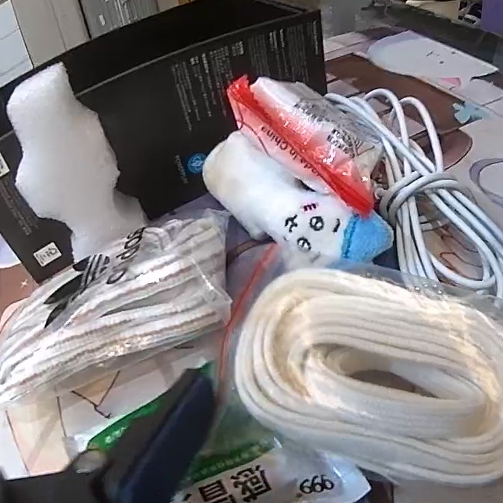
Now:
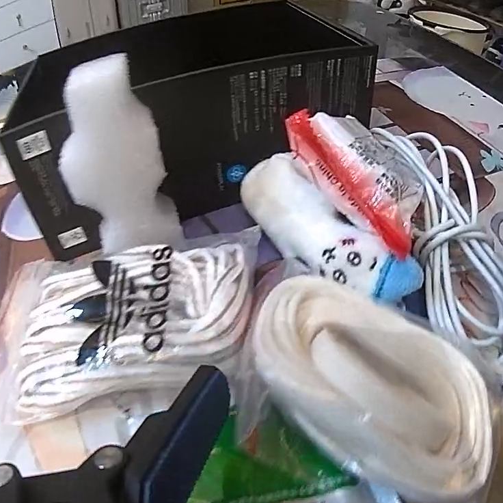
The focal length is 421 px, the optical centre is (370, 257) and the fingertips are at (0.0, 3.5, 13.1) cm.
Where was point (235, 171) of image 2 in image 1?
[195, 161]
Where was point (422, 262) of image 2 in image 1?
[390, 220]
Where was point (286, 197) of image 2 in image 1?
[244, 173]
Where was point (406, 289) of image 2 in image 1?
[375, 249]
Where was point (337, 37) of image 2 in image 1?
[277, 10]
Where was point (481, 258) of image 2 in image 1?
[454, 208]
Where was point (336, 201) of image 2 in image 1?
[290, 167]
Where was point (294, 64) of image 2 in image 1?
[234, 43]
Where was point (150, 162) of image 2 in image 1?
[102, 163]
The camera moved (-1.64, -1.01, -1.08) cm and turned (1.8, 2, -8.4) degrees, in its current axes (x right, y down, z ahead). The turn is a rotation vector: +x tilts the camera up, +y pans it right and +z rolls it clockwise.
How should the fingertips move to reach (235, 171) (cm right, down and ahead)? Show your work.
Same point in image 1: (195, 161)
Lens distortion: too large to triangulate
Estimated depth ~ 19.2 cm
Right of the camera ~ -6.5 cm
Down from the camera ~ -4.1 cm
From the fingertips = (right, down, depth) - fingertips = (-6.5, -4.1, 19.2) - (0.0, 3.5, 13.1) = (-6.5, -7.6, 6.1) cm
Between the fingers? no
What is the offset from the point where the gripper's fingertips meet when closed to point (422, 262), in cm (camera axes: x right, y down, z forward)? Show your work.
Same point in image 1: (390, 220)
Lens distortion: small
With the camera's turn undone = (390, 220) rotated by (-1.8, -2, 8.4) degrees = (380, 236)
Parallax in x = 380 - 422 = -42 px
Pixels from centre = 380 - 370 = 10 px
Depth = (focal length * move right - pixels from centre * move ahead) / parallax = (421 * (-1.64) - 10 * (-1.08)) / (-42) = (-690.44 - (-10.8)) / (-42) = -679.64 / (-42) = 16.2 cm
Right of the camera = (x - centre x) * depth / focal length = (422 - 370) * 16.2 / 421 = 2.0 cm
Down from the camera = (y - centre y) * depth / focal length = (262 - 257) * 16.2 / 421 = 0.2 cm
From the fingertips = (right, down, depth) - fingertips = (2.0, 0.2, 16.2) - (0.0, 3.5, 13.1) = (2.0, -3.3, 3.1) cm
Between the fingers? no
